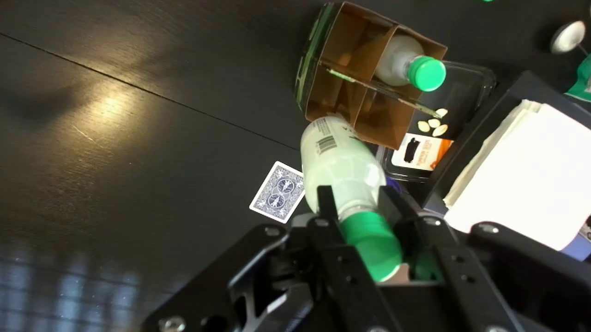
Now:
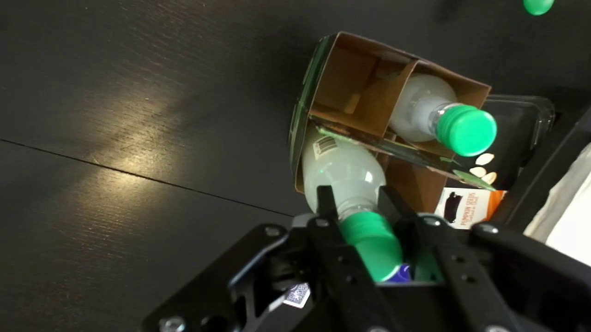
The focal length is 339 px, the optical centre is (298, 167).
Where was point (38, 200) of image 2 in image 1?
[72, 109]
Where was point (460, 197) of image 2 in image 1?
[418, 142]
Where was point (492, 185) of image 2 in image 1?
[443, 135]
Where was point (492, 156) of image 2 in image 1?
[446, 111]
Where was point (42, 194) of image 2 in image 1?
[76, 105]
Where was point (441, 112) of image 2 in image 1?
[412, 61]
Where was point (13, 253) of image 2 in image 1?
[44, 155]
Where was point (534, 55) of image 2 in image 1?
[487, 34]
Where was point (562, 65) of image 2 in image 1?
[506, 45]
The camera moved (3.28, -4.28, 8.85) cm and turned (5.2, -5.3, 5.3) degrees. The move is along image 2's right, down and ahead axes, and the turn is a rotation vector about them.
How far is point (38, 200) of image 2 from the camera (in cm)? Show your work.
In image 1: (72, 109)
Lens distortion: small
Corrected for the turn = (72, 109) rotated by (-5.2, 5.3, -5.3) degrees = (114, 161)
Shift in x = 114 - 38 = 76 px
Pixels from centre = 114 - 298 = -184 px
Depth = (focal length * move right - pixels from centre * move ahead) / shift = (339 * 3.28 - (-184) * 8.85) / 76 = (1111.92 - (-1628.4)) / 76 = 2740.32 / 76 = 36.1 cm
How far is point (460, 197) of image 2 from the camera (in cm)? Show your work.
In image 1: (418, 142)
Lens distortion: small
Corrected for the turn = (418, 142) rotated by (-5.2, 5.3, -5.3) degrees = (452, 160)
Shift in y = 160 - 197 = -37 px
Pixels from centre = 160 - 167 = -7 px
Depth = (focal length * move down - pixels from centre * move ahead) / shift = (339 * (-4.28) - (-7) * 8.85) / (-37) = (-1450.92 - (-61.95)) / (-37) = -1388.97 / (-37) = 37.5 cm
